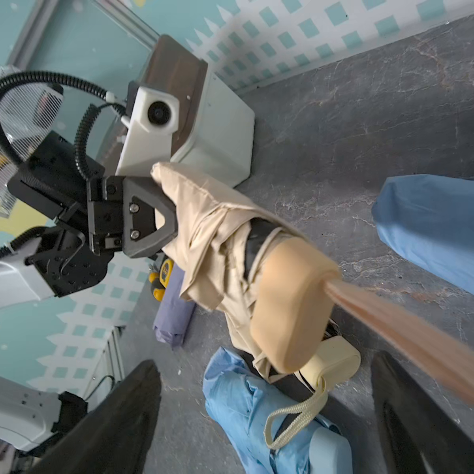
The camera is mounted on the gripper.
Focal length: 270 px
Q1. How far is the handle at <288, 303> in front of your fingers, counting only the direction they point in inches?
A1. 0.7

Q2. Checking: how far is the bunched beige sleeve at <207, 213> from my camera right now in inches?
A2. 5.6

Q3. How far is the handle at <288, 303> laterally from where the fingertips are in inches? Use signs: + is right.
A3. +0.4

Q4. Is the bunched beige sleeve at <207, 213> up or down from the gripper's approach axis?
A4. up

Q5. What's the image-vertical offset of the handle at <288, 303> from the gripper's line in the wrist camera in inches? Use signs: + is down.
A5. -0.7

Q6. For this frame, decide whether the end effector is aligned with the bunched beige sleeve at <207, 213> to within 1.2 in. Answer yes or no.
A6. no

